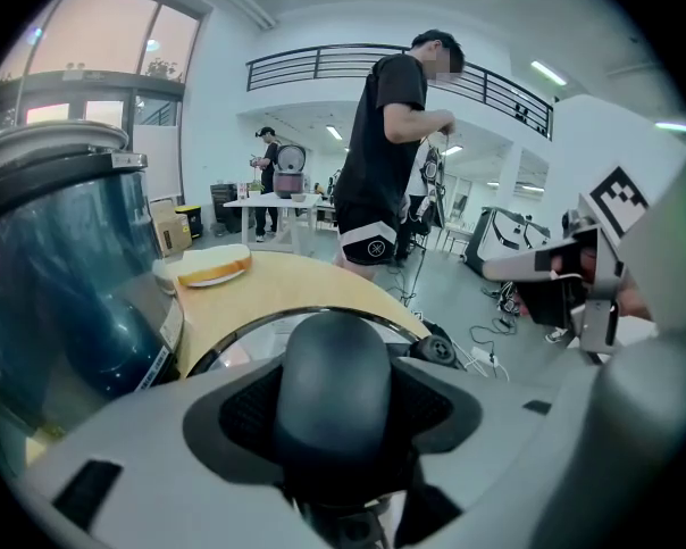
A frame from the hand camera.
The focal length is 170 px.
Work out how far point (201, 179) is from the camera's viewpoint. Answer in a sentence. The camera sees point (201, 179) at a depth of 227.6cm.
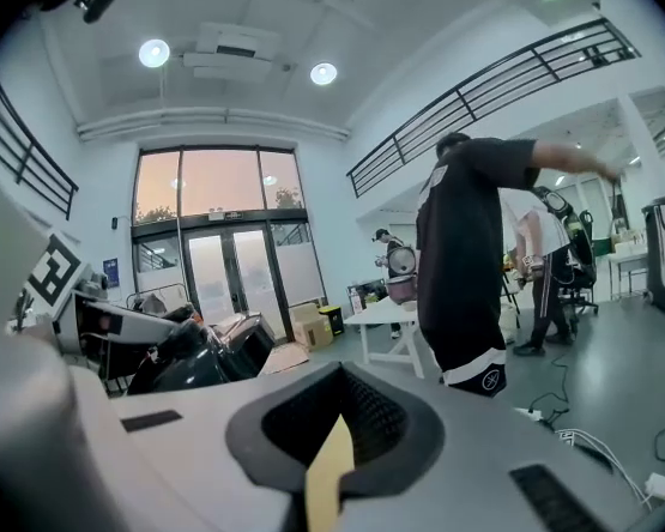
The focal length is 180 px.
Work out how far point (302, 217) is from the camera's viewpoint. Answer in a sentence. The camera sees point (302, 217) at a depth of 389.7cm.
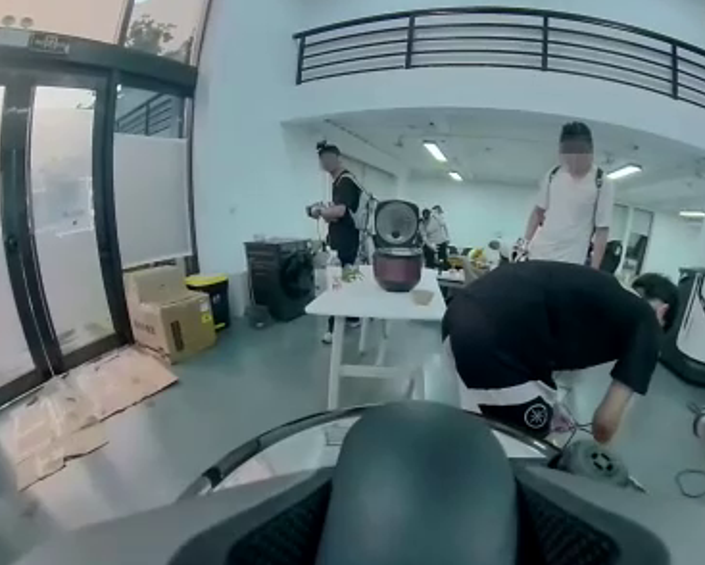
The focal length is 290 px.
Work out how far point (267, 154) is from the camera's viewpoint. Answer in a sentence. The camera sees point (267, 154) at a depth of 365.9cm.
